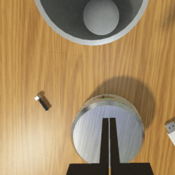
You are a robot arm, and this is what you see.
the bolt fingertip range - 13.0 cm
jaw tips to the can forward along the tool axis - 6.6 cm
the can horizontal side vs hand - Left
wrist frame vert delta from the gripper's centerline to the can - Down: 3.8 cm
